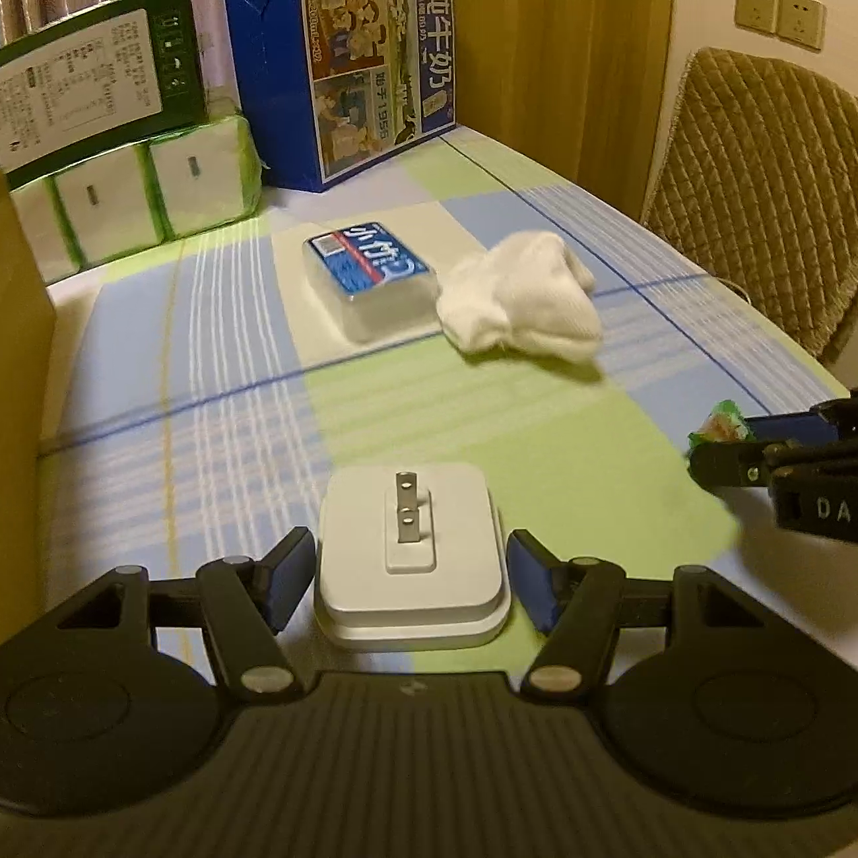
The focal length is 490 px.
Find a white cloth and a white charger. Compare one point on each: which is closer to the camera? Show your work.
White cloth: pixel (522, 296), depth ≈ 22.2 cm
White charger: pixel (412, 561), depth ≈ 13.5 cm
Depths: 13.5 < 22.2
Closer: white charger
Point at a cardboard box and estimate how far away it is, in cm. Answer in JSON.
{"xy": [342, 84], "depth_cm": 37.2}
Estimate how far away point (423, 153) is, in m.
0.492
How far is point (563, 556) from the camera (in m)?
0.173
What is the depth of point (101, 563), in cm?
17.1
